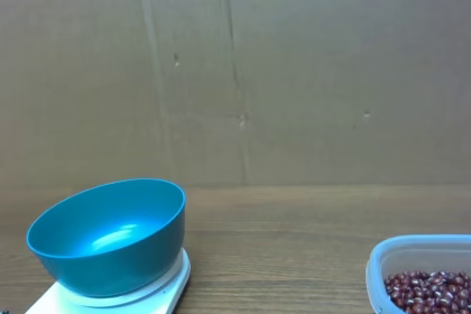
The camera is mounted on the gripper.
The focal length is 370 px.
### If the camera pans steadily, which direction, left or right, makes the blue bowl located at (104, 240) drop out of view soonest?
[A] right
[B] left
[A] right

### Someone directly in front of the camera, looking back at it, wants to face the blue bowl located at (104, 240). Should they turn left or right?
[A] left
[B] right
[B] right

